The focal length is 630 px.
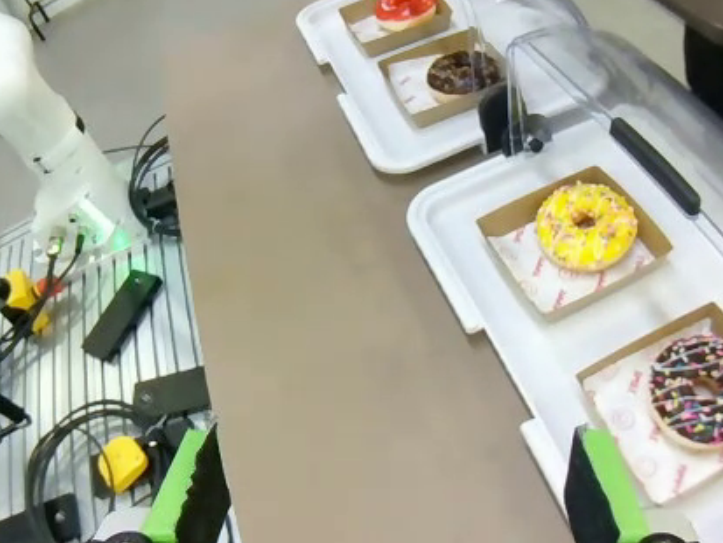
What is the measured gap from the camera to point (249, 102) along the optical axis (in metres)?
0.892

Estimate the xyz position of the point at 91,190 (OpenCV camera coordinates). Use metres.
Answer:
(-0.439, -0.133, 0.965)

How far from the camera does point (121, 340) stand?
877mm

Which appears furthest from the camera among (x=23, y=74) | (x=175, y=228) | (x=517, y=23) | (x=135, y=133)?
(x=135, y=133)

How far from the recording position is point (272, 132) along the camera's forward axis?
83.2 centimetres

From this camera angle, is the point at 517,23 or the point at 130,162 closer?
the point at 517,23

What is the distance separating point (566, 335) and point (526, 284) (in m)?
0.067

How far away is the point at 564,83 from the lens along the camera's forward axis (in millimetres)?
492

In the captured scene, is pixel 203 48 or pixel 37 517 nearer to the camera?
pixel 37 517

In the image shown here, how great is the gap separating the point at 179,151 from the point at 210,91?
13.5 centimetres

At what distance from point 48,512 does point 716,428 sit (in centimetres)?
76.8

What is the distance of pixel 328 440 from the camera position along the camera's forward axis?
54.7 cm

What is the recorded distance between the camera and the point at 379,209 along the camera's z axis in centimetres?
69.5

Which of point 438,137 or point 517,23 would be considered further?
point 438,137

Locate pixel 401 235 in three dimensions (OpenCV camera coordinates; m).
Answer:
(0.042, -0.038, 0.663)

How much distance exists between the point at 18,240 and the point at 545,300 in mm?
1006

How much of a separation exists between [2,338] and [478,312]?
77.9cm

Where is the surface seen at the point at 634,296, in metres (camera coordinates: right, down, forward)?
(0.245, 0.022, 0.534)

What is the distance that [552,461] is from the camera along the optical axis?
1.497 feet

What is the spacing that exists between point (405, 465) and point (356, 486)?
0.148 ft

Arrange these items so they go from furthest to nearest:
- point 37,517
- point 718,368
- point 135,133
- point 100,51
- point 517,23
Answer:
1. point 100,51
2. point 135,133
3. point 37,517
4. point 517,23
5. point 718,368

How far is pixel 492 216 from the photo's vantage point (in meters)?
0.611

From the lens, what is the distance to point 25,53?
797mm
